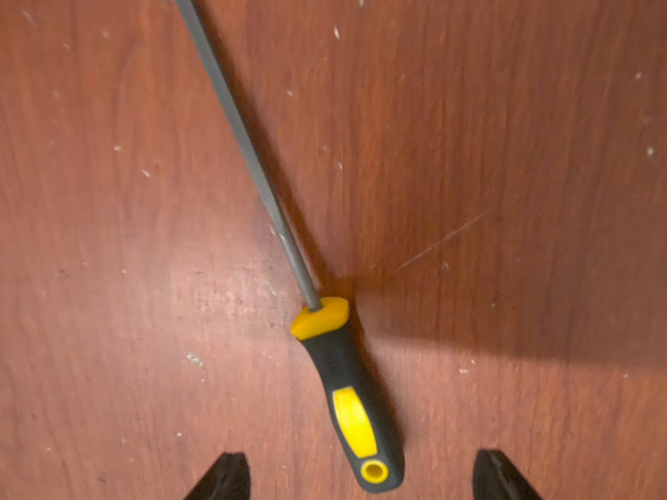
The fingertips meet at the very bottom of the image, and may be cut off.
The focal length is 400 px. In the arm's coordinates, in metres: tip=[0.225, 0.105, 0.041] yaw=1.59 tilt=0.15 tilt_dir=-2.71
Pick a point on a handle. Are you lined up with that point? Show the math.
Handle: pixel (349, 387)
Spot straight below the gripper: (375, 412)
Error right in the image ≈ -0.008 m
Error up in the image ≈ 0.008 m
Image right, in the arm's axes = (cos(yaw), sin(yaw)) = (cos(1.59), sin(1.59)) = (-0.019, 1.000)
Image up, in the arm's axes = (-sin(yaw), cos(yaw)) = (-1.000, -0.019)
Move = error right · image right + error up · image up = -0.008 · (-0.019, 1.000) + 0.008 · (-1.000, -0.019) = (-0.008, -0.008) m
Goal = tip + move = (0.225, 0.105) + (-0.008, -0.008) = (0.217, 0.097) m
Length of the move = √((-0.008)² + (-0.008)²) = 0.011 m
Lined up (within 0.02 m)? 0.011 < 0.02, so yes
